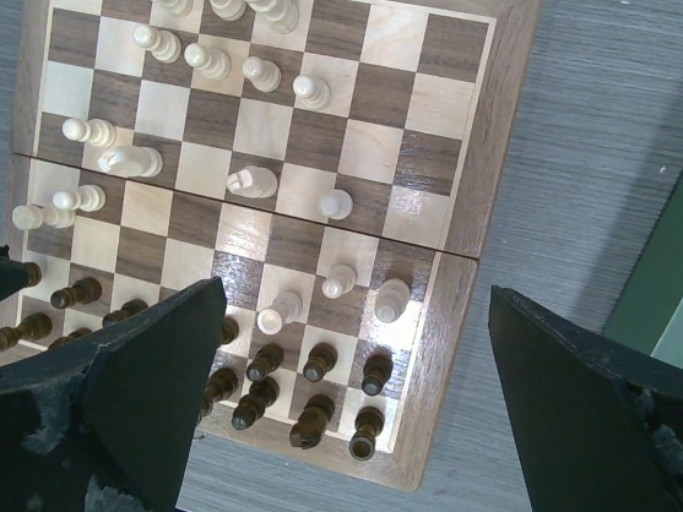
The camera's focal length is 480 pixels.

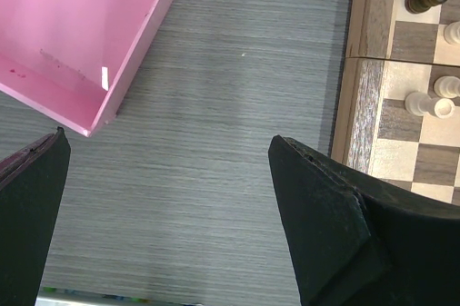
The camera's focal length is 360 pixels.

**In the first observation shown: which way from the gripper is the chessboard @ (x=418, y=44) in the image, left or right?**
right

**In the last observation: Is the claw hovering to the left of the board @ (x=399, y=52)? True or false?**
True

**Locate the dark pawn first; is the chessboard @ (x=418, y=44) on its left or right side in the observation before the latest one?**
right

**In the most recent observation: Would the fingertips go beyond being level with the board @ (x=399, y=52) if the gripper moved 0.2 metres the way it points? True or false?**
True

